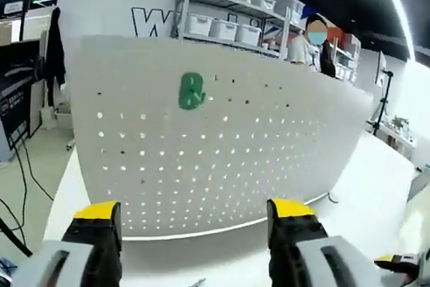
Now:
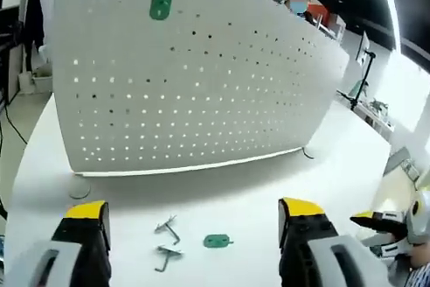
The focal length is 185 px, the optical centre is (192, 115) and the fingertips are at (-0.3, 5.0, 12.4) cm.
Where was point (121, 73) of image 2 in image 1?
[152, 146]
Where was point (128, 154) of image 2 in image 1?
[159, 217]
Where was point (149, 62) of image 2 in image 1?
[179, 141]
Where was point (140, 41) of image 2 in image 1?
[169, 125]
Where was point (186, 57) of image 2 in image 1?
[213, 130]
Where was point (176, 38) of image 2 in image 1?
[203, 117]
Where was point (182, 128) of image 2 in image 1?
[213, 191]
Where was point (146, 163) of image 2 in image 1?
[177, 224]
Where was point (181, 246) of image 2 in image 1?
out of view
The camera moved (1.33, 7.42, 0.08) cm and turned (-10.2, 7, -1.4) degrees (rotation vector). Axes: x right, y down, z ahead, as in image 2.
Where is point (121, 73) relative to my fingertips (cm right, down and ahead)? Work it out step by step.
Match in image 1: (152, 146)
Lens distortion: too large to triangulate
Depth by eye ~ 23.4 cm
Right of the camera ~ -9.7 cm
Down from the camera ~ -5.8 cm
From the fingertips = (right, down, depth) - fingertips = (-9.7, -5.8, 23.4) - (-0.3, 5.0, 12.4) = (-9.4, -10.8, 11.0) cm
Between the fingers? no
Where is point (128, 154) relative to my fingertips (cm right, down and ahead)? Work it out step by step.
Match in image 1: (159, 217)
Lens distortion: too large to triangulate
Depth by eye ~ 31.8 cm
Right of the camera ~ -11.8 cm
Down from the camera ~ 7.1 cm
From the fingertips = (right, down, depth) - fingertips = (-11.8, 7.1, 31.8) - (-0.3, 5.0, 12.4) = (-11.5, 2.1, 19.4) cm
Between the fingers? no
